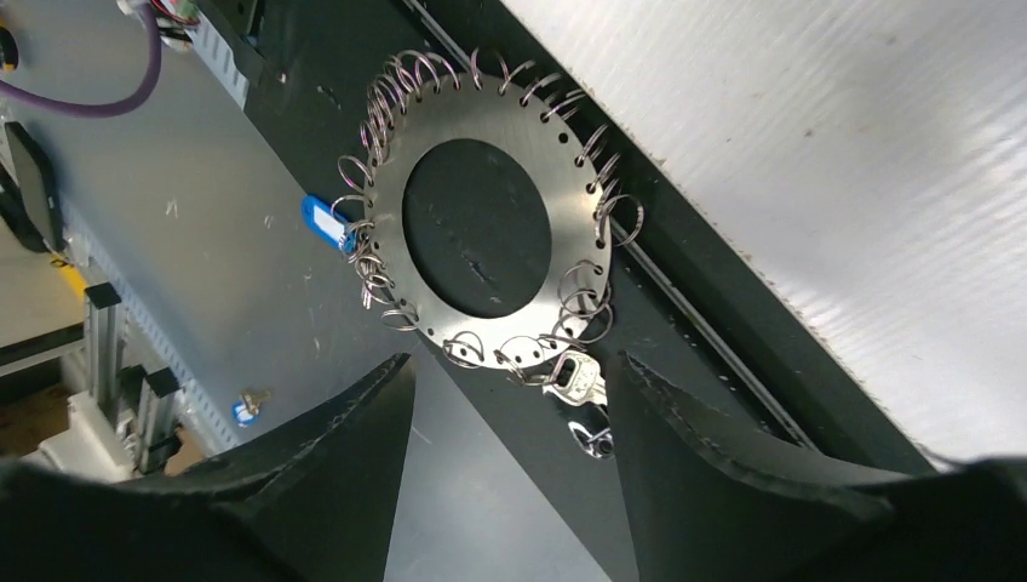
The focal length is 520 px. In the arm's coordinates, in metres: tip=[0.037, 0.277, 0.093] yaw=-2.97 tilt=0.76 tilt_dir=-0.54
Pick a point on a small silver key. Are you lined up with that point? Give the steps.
Small silver key: pixel (583, 388)
Spot straight below the gripper: (633, 270)
Gap right in the picture ~ -0.017 m
Gap up in the picture ~ -0.060 m
Picture right, in the arm's axes = (cos(yaw), sin(yaw)) = (cos(-2.97), sin(-2.97)) = (-0.985, -0.171)
Picture up, in the arm's axes = (-sin(yaw), cos(yaw)) = (0.171, -0.985)
Move = gap right * picture right + gap up * picture up = -0.017 * (-0.985, -0.171) + (-0.060) * (0.171, -0.985) = (0.006, 0.062) m
New position = tip + move = (0.037, 0.277) + (0.006, 0.062) = (0.043, 0.339) m
Length of the move = sqrt(0.006**2 + 0.062**2) = 0.062 m
Lined up (within 0.02 m)? 0.062 >= 0.02, so no
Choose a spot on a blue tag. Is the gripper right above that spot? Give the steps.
Blue tag: pixel (330, 227)
Spot straight below the gripper: (633, 270)
Gap right in the picture ~ -0.187 m
Gap up in the picture ~ -0.010 m (as if seen from straight overhead; perspective puts the point's pixel above the landing spot)
Picture right, in the arm's axes = (cos(yaw), sin(yaw)) = (cos(-2.97), sin(-2.97)) = (-0.985, -0.171)
Picture up, in the arm's axes = (-sin(yaw), cos(yaw)) = (0.171, -0.985)
Move = gap right * picture right + gap up * picture up = -0.187 * (-0.985, -0.171) + (-0.010) * (0.171, -0.985) = (0.182, 0.042) m
New position = tip + move = (0.037, 0.277) + (0.182, 0.042) = (0.219, 0.319) m
Length of the move = sqrt(0.182**2 + 0.042**2) = 0.187 m
Lined up (within 0.02 m)? 0.187 >= 0.02, so no
